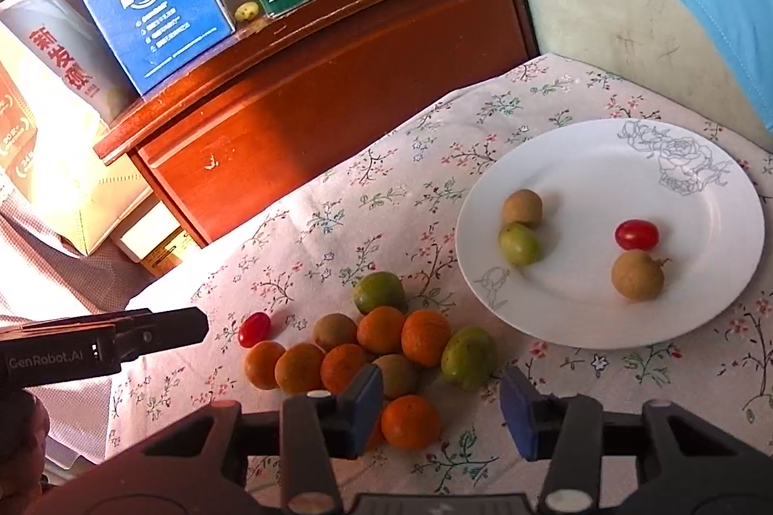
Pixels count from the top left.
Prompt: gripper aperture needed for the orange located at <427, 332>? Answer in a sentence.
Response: Side to side, the width of the orange located at <427, 332> is about 2.6 centimetres.

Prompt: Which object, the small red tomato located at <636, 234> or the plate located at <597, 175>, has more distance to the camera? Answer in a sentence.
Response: Seen from the camera, of the small red tomato located at <636, 234> and the plate located at <597, 175> the further one is the plate.

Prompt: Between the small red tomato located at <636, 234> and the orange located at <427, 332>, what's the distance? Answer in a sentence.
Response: A straight line from the small red tomato located at <636, 234> to the orange located at <427, 332> would be 13.1 centimetres long.

